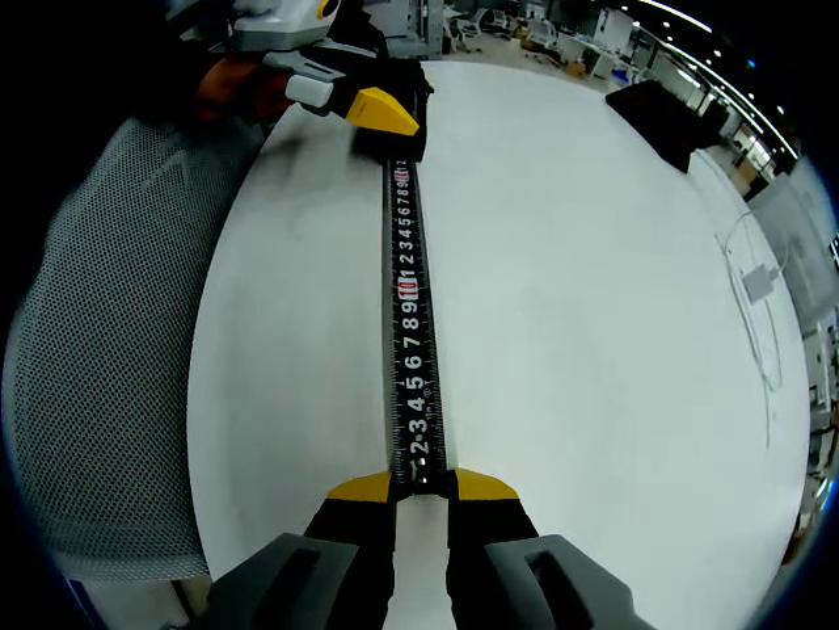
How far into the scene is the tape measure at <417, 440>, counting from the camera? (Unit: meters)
approx. 0.110 m

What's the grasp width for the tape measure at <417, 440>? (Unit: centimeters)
approx. 2.2 cm

